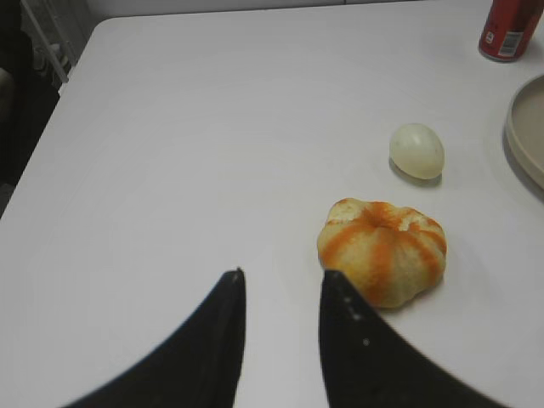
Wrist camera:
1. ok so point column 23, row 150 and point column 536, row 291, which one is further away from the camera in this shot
Point column 23, row 150.
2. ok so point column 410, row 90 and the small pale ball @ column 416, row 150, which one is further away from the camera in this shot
Point column 410, row 90.
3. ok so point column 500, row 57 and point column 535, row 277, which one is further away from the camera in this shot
Point column 500, row 57.
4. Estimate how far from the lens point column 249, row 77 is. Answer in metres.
0.517 m.
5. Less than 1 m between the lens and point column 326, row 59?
Yes.
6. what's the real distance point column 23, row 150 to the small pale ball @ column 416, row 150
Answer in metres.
0.755 m.
